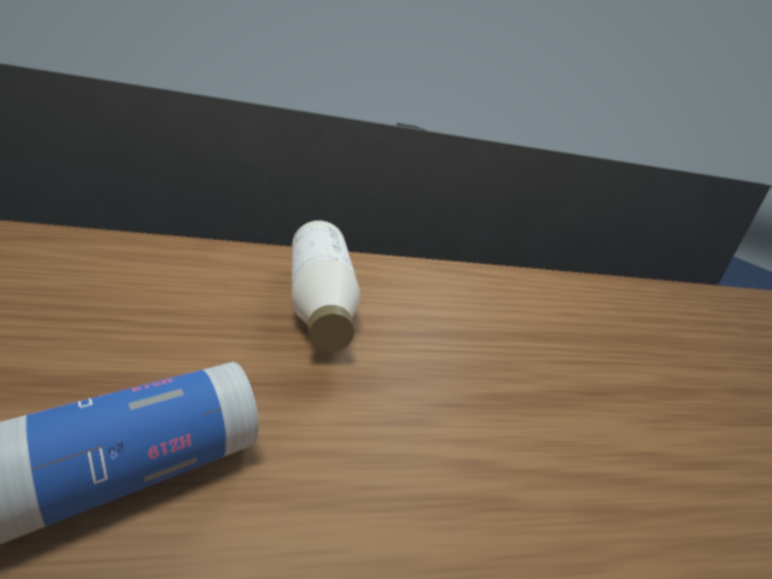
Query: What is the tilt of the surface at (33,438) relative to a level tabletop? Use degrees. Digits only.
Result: 16
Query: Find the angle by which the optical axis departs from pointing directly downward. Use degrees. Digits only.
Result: 65
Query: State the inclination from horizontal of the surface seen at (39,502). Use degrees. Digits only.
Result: 79
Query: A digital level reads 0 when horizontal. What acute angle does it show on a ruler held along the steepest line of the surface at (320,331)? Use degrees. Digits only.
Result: 90
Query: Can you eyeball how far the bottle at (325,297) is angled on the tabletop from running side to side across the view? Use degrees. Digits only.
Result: 79
